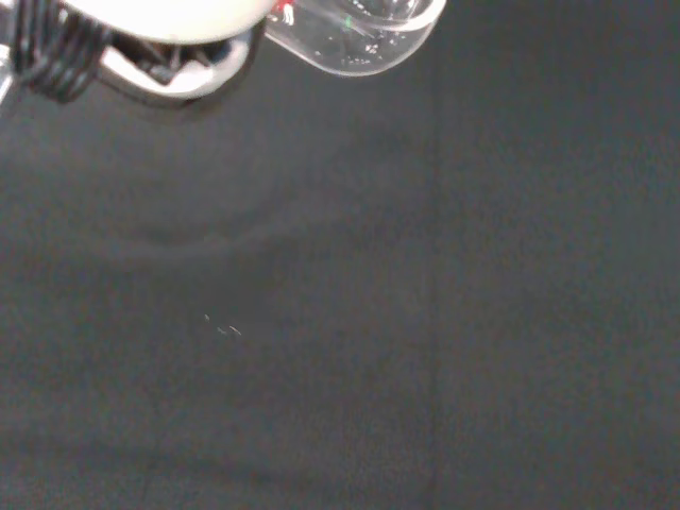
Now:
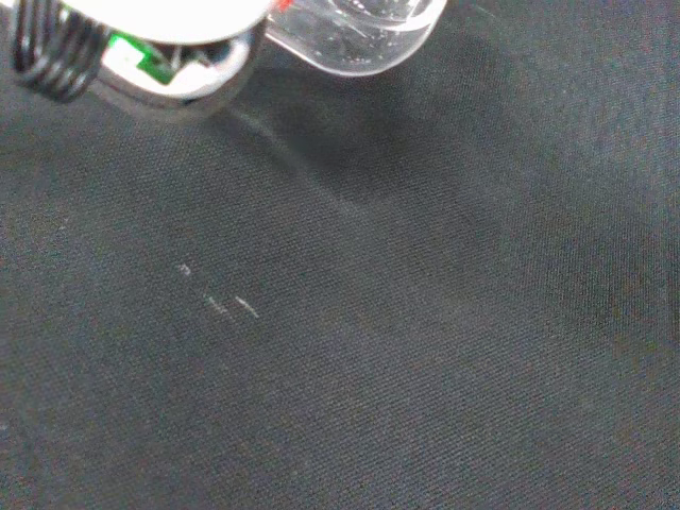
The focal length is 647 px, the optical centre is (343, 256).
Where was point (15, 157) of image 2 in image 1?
[131, 275]
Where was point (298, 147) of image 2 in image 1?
[257, 255]
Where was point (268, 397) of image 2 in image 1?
[256, 368]
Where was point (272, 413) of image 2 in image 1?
[259, 375]
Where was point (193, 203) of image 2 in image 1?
[213, 287]
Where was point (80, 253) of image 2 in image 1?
[166, 315]
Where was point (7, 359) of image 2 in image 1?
[144, 362]
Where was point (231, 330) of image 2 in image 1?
[236, 342]
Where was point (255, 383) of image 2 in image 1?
[250, 363]
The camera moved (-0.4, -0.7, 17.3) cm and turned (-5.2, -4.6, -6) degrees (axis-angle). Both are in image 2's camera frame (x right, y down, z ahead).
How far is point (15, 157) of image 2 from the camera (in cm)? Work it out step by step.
Match in image 1: (131, 275)
Lens distortion: small
With the camera's turn undone = (131, 275) rotated by (5.2, 4.6, 6) degrees = (189, 197)
Shift in x = 189 − 15 = 174 px
Pixels from centre = 189 − 343 = -154 px
Depth = (focal length × move right − pixels from centre × move ahead) / shift = (647 × (-0.4) − (-154) × 17.3) / 174 = (-258.8 − (-2664.2)) / 174 = 2405.4 / 174 = 13.8 cm
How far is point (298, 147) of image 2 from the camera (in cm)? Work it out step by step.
Match in image 1: (257, 255)
Lens distortion: small
With the camera's turn undone = (257, 255) rotated by (5.2, 4.6, 6) degrees = (313, 190)
Shift in y = 190 − 147 = 43 px
Pixels from centre = 190 − 256 = -66 px
Depth = (focal length × move down − pixels from centre × move ahead) / shift = (647 × (-0.7) − (-66) × 17.3) / 43 = (-452.9 − (-1141.8)) / 43 = 688.9 / 43 = 16.0 cm
